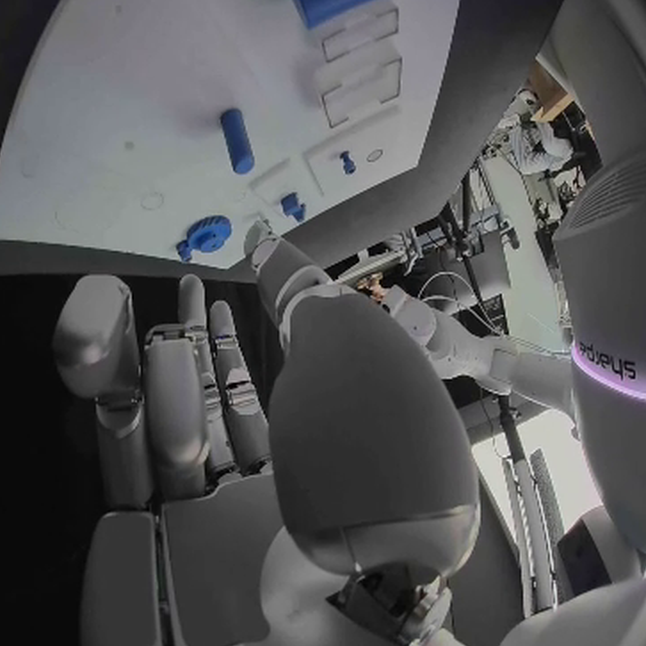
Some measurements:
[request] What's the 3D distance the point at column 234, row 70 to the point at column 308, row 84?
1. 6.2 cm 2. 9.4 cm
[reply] 1
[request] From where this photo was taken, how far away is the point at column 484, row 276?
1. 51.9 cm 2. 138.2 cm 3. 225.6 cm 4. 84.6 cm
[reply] 2
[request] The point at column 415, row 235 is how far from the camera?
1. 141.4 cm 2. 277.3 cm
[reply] 1
